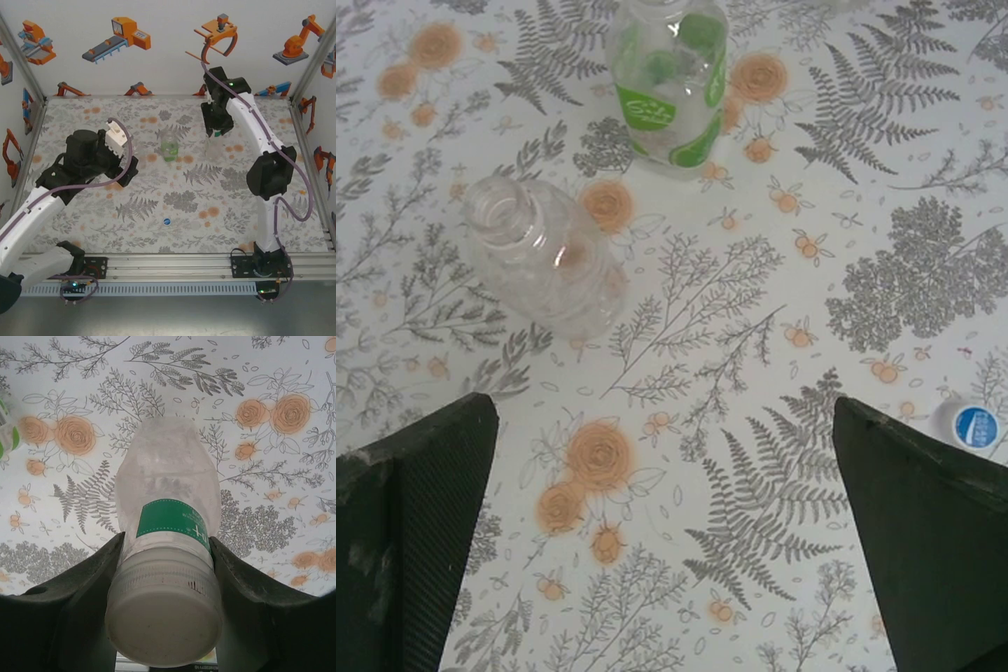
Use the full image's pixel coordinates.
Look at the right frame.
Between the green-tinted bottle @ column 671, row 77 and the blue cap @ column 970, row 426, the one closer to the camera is the green-tinted bottle.
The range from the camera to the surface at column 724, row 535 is 34.7 cm.
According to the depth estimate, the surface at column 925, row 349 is 35.9 cm from the camera.
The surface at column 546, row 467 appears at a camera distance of 36.1 cm.
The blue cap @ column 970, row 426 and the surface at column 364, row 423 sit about 39.7 cm from each other.
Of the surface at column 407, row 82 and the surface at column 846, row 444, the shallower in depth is the surface at column 846, row 444.
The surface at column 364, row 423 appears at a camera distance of 37.3 cm.
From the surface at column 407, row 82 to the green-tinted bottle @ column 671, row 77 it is 25.2 cm.
